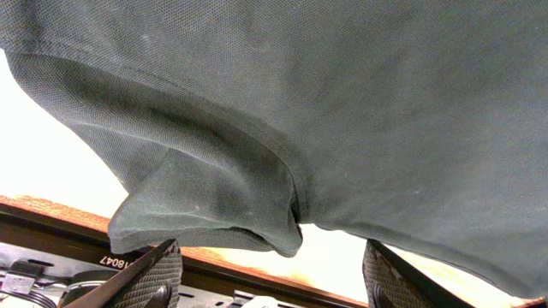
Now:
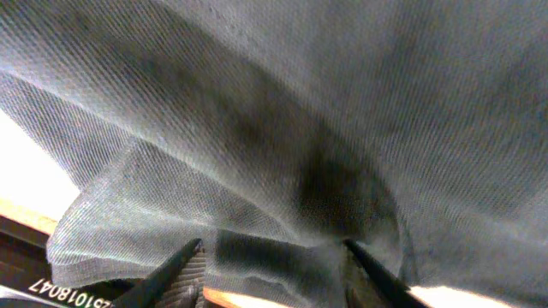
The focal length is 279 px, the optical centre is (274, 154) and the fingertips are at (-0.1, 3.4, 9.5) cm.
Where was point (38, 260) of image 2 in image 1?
[108, 249]
